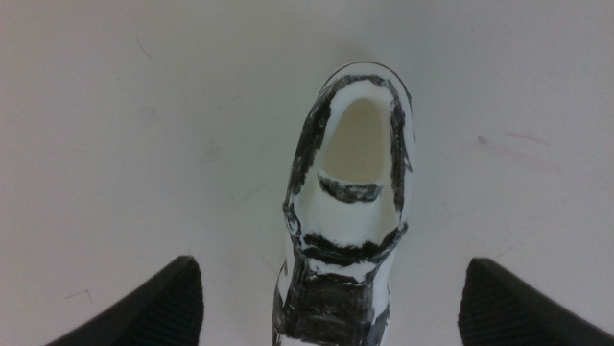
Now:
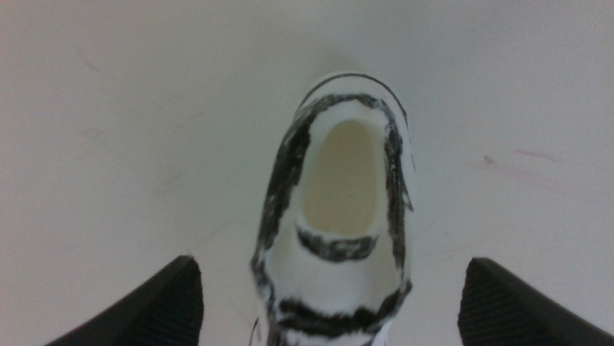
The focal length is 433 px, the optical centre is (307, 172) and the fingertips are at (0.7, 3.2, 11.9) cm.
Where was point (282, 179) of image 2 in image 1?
[308, 143]
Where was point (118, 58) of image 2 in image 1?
[170, 48]
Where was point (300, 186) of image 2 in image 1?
[322, 151]
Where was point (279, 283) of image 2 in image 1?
[304, 221]
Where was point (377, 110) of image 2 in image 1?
[384, 88]
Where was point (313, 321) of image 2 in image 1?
[329, 252]
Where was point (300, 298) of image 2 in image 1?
[320, 232]
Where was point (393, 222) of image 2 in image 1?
[395, 179]
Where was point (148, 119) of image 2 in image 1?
[194, 100]
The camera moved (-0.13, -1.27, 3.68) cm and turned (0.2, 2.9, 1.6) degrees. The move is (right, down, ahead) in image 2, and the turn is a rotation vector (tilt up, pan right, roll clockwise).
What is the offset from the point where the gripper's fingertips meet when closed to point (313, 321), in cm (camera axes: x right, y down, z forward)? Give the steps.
In image 1: (329, 252)
Lens distortion: small
With the camera's turn undone = (329, 252) rotated by (-0.2, -2.9, -1.6) degrees = (309, 253)
Shift in y = 253 - 321 = -68 px
Pixels from centre = 253 - 172 = 81 px
Depth = (focal length × move down - pixels from centre × move ahead) / shift = (433 × (-1.27) - 81 × 3.68) / (-68) = (-549.91 - 298.08) / (-68) = -847.99 / (-68) = 12.5 cm
Right of the camera = (x - centre x) × depth / focal length = (313 - 307) × 12.5 / 433 = 0.2 cm
Down from the camera = (y - centre y) × depth / focal length = (321 - 172) × 12.5 / 433 = 4.3 cm
Offset = (right, down, depth) - fingertips = (0.2, 4.3, 12.5) - (0.7, 3.2, 11.9) = (-0.5, 1.1, 0.6) cm
Is that point where the fingertips would close? maybe
